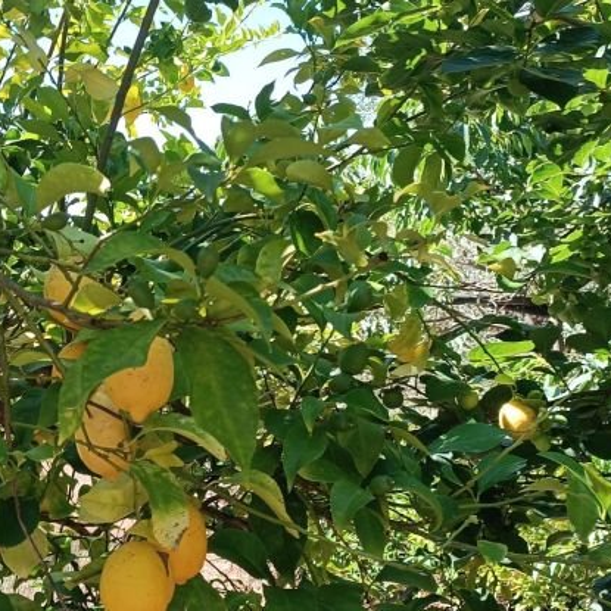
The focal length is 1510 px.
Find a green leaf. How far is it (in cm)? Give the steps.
Location: (220, 390)
Edges: (193, 327), (249, 467)
Size in the image = sqrt((249 - 193)**2 + (467 - 327)**2) = 151 px
Actual size ~ 11.2 cm
Distance = focal length * actual size / size in the image = 1510 * 11.2 / 151 = 112.0 cm
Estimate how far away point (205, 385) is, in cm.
112.8
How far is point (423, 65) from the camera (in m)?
1.875
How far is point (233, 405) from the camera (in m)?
1.117
